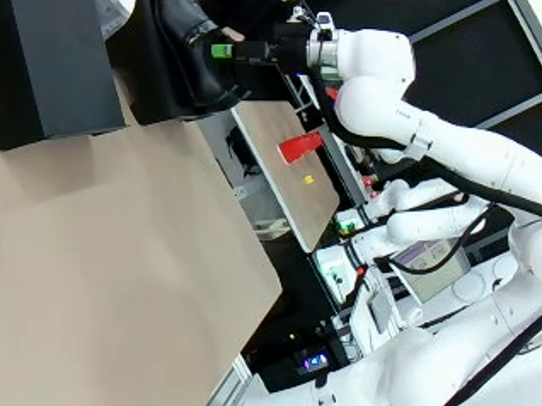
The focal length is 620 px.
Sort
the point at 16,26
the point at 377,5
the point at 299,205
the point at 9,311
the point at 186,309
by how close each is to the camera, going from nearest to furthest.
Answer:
the point at 9,311
the point at 16,26
the point at 186,309
the point at 299,205
the point at 377,5

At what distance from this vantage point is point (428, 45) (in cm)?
440.6

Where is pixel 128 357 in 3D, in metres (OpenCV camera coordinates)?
(-0.160, 0.174, 0.670)

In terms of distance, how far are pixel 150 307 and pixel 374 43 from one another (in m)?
0.560

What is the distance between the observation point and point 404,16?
14.526ft

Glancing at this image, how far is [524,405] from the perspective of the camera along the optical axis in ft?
11.350

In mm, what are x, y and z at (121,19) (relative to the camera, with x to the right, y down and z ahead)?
(-290, -370, 1174)

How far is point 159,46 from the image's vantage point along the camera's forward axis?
1.016 m

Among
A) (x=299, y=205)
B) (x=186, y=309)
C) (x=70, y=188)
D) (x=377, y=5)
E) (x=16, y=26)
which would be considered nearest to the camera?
(x=16, y=26)

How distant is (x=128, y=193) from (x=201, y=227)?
214 millimetres

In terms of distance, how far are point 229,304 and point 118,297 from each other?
31.2cm

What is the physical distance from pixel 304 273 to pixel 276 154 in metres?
0.469

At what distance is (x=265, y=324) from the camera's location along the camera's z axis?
230.2 cm

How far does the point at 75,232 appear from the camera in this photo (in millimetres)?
696

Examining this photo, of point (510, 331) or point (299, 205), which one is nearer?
point (510, 331)

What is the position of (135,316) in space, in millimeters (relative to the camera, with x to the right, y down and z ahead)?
(-164, 136, 726)

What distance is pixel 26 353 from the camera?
0.522 m

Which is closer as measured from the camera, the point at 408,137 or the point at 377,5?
the point at 408,137

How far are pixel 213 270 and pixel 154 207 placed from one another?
16.2cm

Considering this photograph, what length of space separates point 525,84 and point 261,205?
8.073 feet

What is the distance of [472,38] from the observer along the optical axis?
430.0 centimetres

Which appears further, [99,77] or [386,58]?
[386,58]

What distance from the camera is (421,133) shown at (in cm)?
95.2
